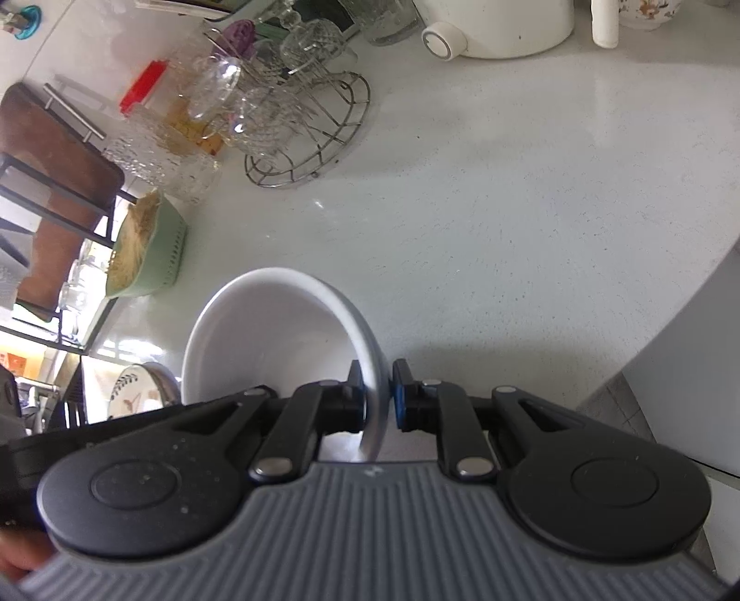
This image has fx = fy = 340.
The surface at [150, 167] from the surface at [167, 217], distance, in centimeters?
About 7.7 cm, straight-line.
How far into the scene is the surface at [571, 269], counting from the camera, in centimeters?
I'd estimate 18.8 cm.
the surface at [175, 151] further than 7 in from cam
yes
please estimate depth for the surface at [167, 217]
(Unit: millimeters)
352 mm, roughly.
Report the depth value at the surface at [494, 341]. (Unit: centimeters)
It's roughly 19.8 cm from the lens.
